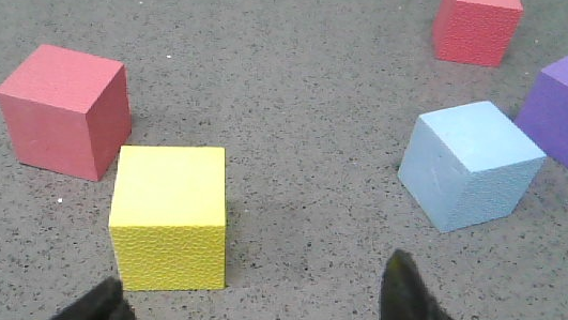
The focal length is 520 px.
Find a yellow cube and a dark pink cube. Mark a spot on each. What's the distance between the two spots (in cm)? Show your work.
Yellow cube: at (167, 217), depth ≈ 27.3 cm
Dark pink cube: at (62, 100), depth ≈ 33.1 cm
Difference in the image plane ≈ 10.5 cm
Depth difference = 33.1 - 27.3 = 5.8 cm
Straight-line distance = √(difference in the image plane² + depth difference²) = √(10.5² + 5.8²) = 12.0 cm
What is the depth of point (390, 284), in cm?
11.0
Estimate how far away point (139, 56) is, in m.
0.484
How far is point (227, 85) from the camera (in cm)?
46.4
